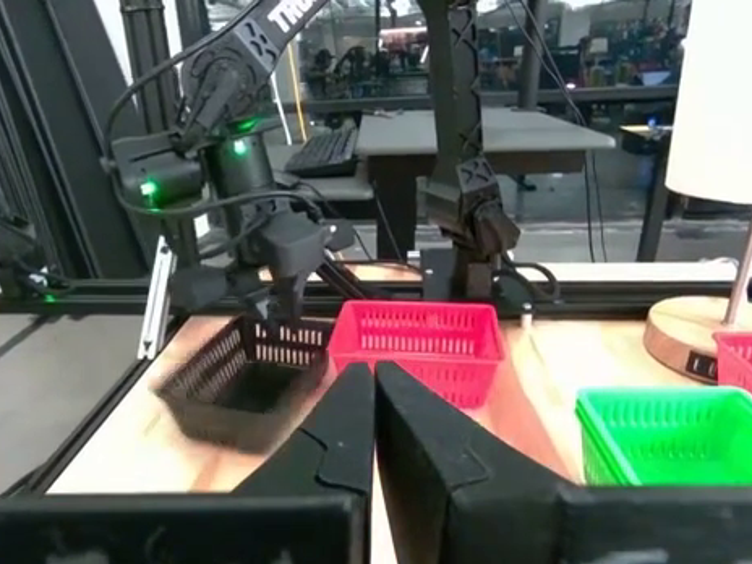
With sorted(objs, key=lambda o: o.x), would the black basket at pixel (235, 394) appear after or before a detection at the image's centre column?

before

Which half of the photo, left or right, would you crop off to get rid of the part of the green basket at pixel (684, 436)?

right

